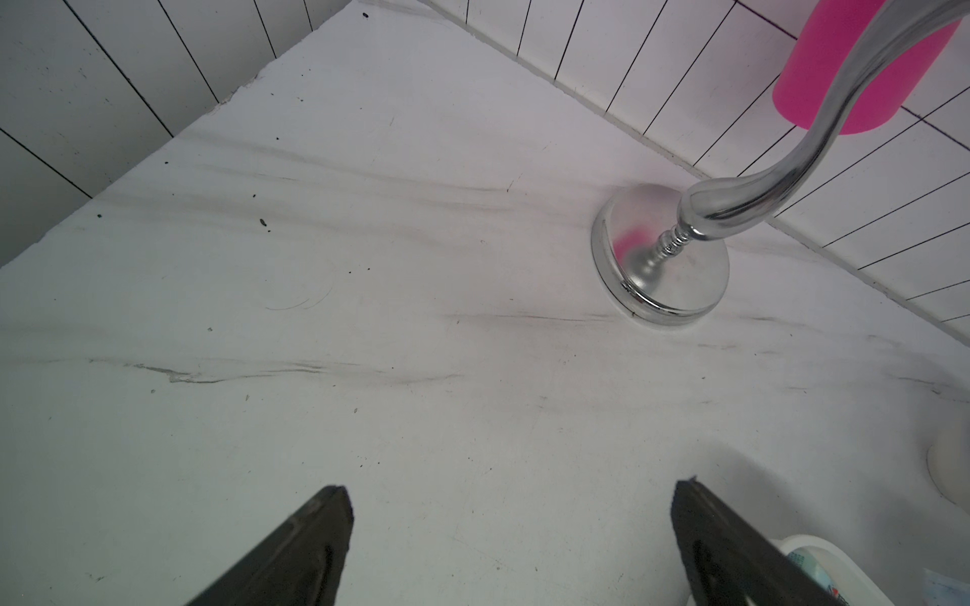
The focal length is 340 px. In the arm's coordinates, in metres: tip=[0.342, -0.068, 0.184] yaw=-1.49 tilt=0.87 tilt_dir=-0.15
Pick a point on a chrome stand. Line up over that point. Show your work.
Chrome stand: pixel (662, 276)
Spot straight below the gripper: (439, 466)
Gap right in the image ≈ 0.199 m
Gap up in the image ≈ 0.154 m
Image right, in the arm's axes = (cos(yaw), sin(yaw)) = (cos(-1.49), sin(-1.49)) = (0.081, -0.997)
Image up, in the arm's axes = (-sin(yaw), cos(yaw)) = (0.997, 0.081)
Move = gap right · image right + gap up · image up = 0.199 · (0.081, -0.997) + 0.154 · (0.997, 0.081) = (0.170, -0.186) m
New position = tip + move = (0.342, -0.068) + (0.170, -0.186) = (0.512, -0.254) m
Length of the move = √(0.170² + (-0.186)²) = 0.252 m
Lined up before the move (within 0.02 m)? 0.252 ≥ 0.02, so no
